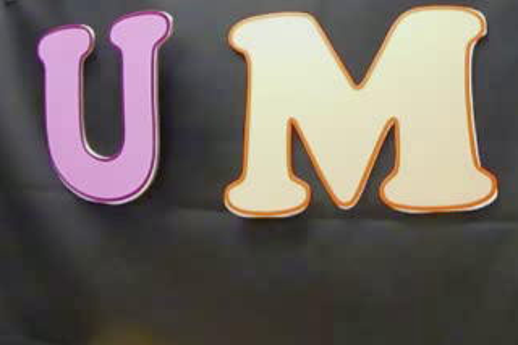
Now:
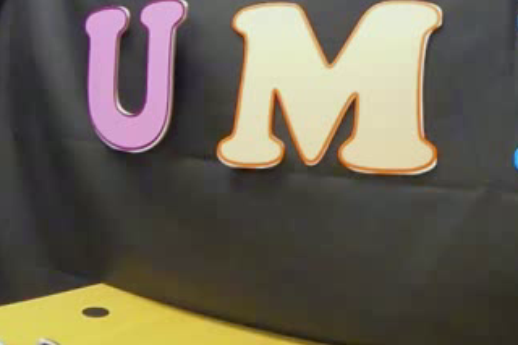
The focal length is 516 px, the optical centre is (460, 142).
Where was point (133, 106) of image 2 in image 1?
[108, 146]
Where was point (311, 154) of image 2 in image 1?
[345, 196]
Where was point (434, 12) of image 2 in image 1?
[476, 18]
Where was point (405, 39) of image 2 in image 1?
[446, 52]
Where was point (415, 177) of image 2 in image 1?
[473, 213]
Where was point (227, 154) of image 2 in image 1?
[238, 201]
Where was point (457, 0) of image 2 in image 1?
[500, 5]
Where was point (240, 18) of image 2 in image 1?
[237, 33]
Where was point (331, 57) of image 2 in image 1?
[357, 77]
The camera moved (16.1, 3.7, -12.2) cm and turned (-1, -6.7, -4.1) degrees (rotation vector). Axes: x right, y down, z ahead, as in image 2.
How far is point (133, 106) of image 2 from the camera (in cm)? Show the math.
In image 1: (108, 146)
Lens distortion: too large to triangulate
Depth by eye ≈ 81.2 cm
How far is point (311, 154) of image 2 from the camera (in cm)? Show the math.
In image 1: (345, 196)
Lens distortion: too large to triangulate
Depth by eye ≈ 81.1 cm
